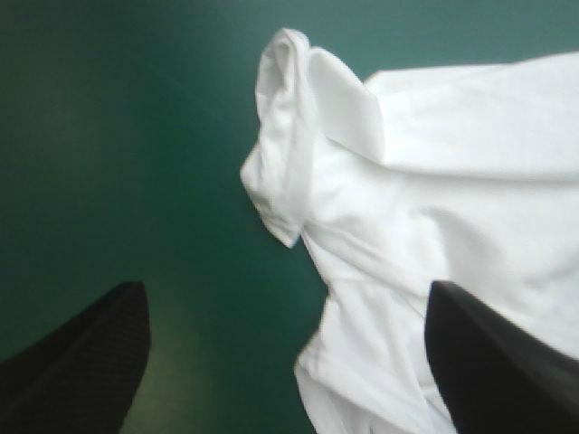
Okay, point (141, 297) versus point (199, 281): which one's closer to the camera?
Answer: point (141, 297)
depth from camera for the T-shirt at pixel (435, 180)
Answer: 12.7 inches
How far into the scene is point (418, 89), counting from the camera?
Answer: 13.1 inches
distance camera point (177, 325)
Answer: 13.0 inches
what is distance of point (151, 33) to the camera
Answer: 14.1 inches
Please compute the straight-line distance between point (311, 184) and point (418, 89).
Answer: 4.2 inches
